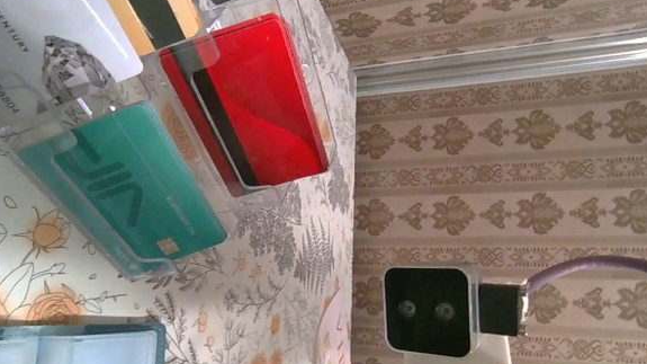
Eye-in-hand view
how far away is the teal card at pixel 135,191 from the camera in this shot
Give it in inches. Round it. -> about 8 in
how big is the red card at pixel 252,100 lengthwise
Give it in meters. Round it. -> about 0.08 m
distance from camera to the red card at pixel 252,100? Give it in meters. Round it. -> about 0.20 m
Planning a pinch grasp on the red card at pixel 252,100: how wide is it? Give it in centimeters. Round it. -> about 6 cm
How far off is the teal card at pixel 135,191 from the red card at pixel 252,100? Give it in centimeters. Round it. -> about 7 cm
